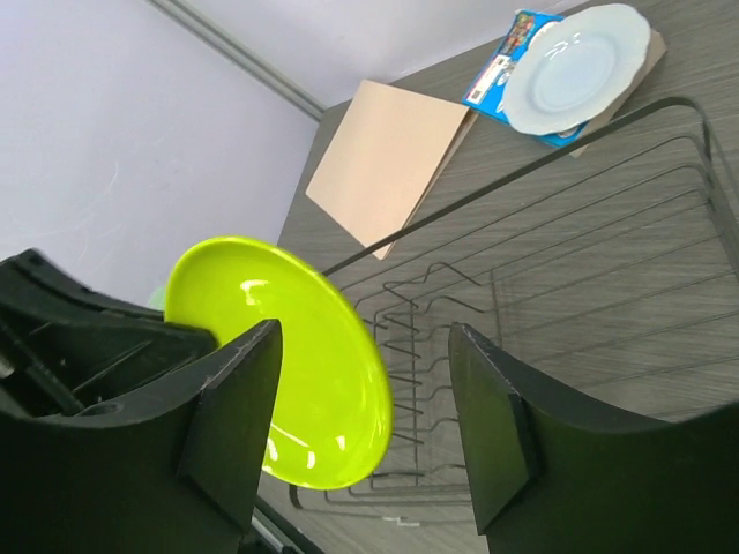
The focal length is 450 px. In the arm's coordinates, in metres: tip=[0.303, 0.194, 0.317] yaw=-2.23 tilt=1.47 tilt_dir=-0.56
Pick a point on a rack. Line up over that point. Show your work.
Rack: pixel (598, 276)
Going straight down, the gripper lands at: (657, 455)
Error right in the image ≈ -0.002 m
Error up in the image ≈ 0.153 m
Image right, in the arm's axes = (cos(yaw), sin(yaw)) = (cos(-2.23), sin(-2.23)) = (-0.612, -0.790)
Image up, in the arm's axes = (-sin(yaw), cos(yaw)) = (0.790, -0.612)
Move = error right × image right + error up × image up = -0.002 × (-0.612, -0.790) + 0.153 × (0.790, -0.612) = (0.122, -0.092) m
New position = tip + move = (0.303, 0.194) + (0.122, -0.092) = (0.425, 0.102) m
Distance to move = √(0.122² + (-0.092)²) = 0.153 m
Lined up before moving (within 0.02 m)? 0.153 ≥ 0.02, so no
